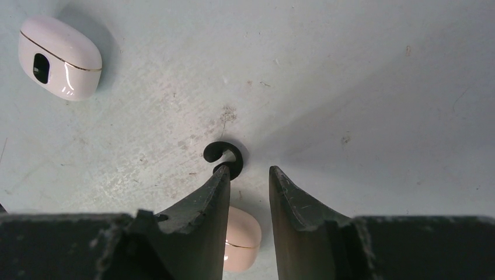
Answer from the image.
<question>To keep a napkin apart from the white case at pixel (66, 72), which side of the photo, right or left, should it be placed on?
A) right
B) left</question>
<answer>A)</answer>
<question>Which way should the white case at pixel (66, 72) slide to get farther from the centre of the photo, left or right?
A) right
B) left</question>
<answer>B)</answer>
